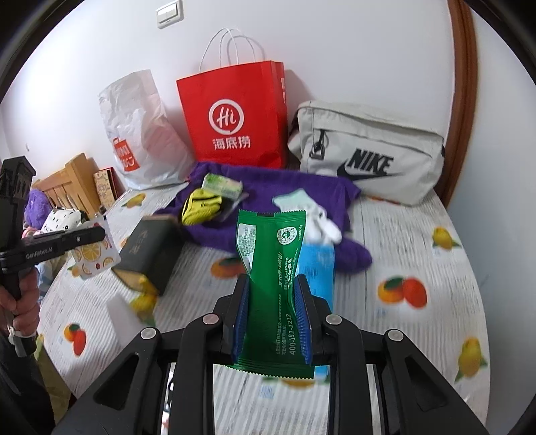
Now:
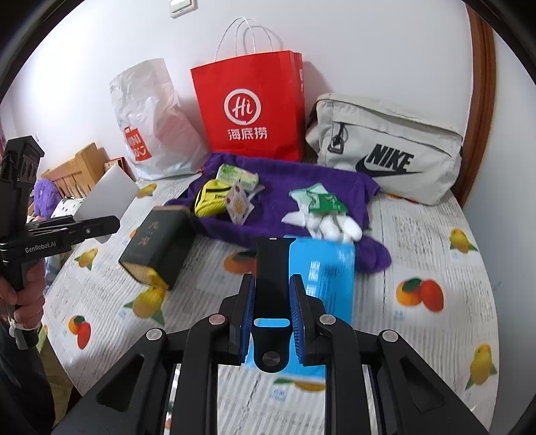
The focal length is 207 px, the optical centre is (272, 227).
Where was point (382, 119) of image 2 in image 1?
[361, 124]
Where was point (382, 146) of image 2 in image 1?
[362, 150]
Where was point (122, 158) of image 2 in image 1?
[111, 168]
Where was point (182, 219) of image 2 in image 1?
[170, 227]
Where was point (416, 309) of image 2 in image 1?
[399, 306]
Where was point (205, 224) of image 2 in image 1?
[192, 231]
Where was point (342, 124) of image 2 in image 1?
[323, 131]
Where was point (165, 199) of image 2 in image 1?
[154, 209]
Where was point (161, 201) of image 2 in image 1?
[150, 210]
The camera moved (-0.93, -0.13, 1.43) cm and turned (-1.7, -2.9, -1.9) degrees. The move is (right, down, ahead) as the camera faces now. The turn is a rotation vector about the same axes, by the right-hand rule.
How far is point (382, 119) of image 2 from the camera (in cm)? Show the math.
Same point in image 1: (361, 124)
Lens distortion: too large to triangulate
Estimated depth ≈ 31.9 cm
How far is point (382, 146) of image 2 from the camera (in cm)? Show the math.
Same point in image 1: (362, 150)
Lens distortion: too large to triangulate
Estimated depth ≈ 32.9 cm
